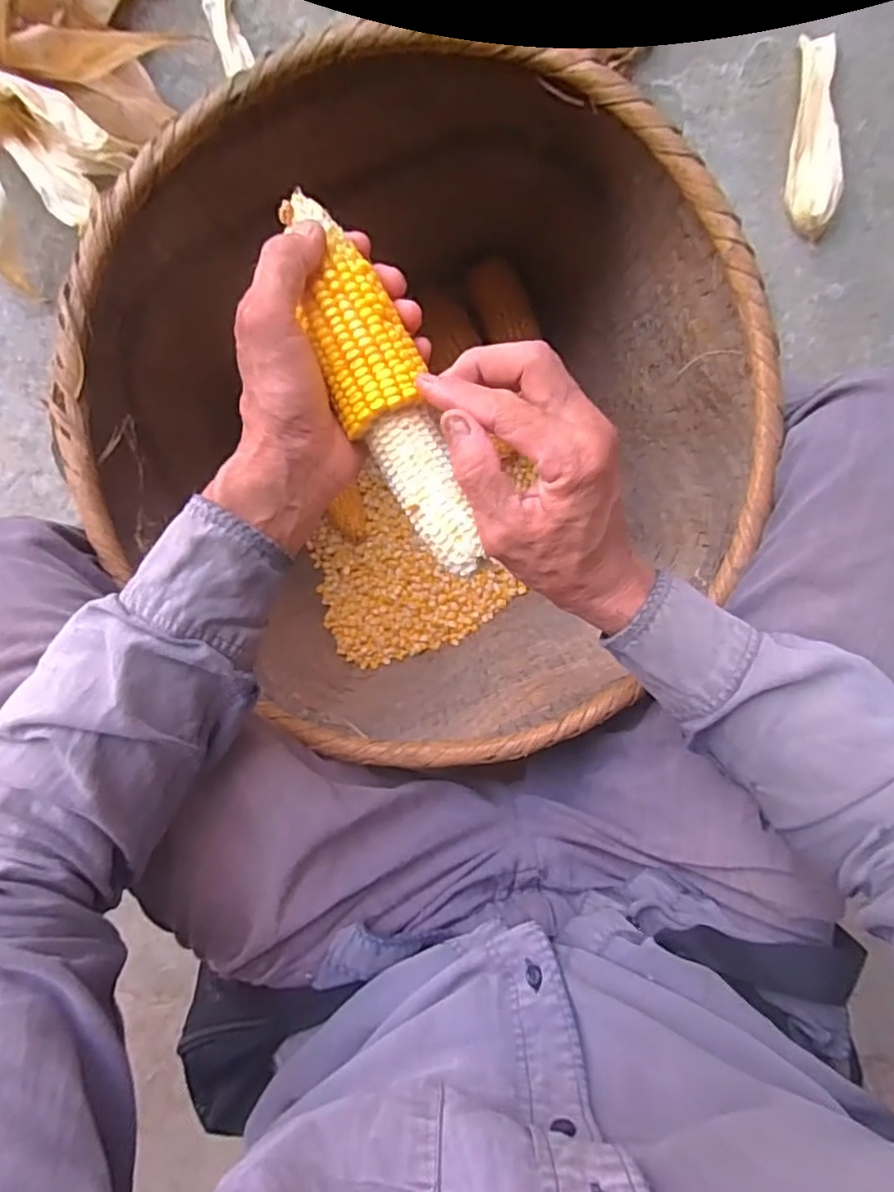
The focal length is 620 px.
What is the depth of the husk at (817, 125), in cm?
74.0
